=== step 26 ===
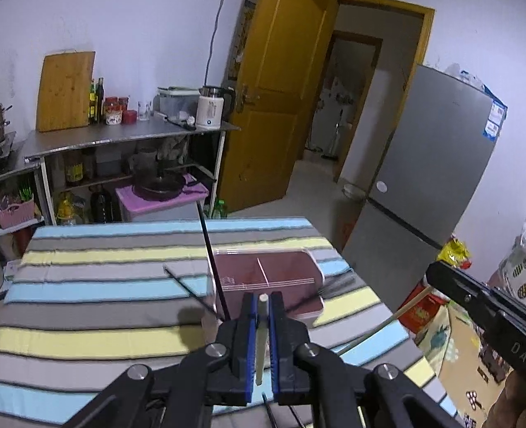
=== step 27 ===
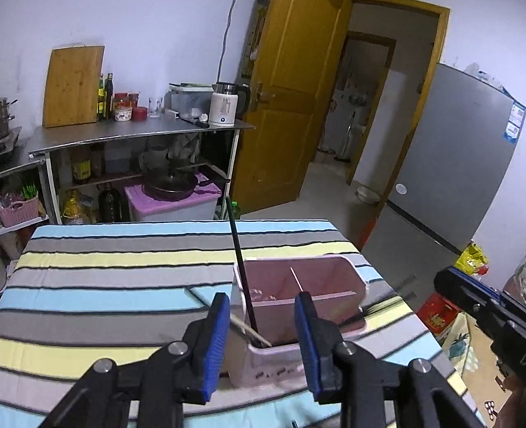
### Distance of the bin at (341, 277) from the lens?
0.30 meters

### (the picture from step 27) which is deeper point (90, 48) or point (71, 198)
point (71, 198)

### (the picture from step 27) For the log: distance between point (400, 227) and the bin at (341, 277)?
1.03 meters

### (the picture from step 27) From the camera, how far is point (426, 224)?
1.04 meters

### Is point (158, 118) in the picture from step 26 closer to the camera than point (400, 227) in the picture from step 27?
no

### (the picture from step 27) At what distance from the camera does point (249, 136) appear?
1.59 meters

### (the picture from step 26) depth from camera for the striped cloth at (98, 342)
0.28 meters

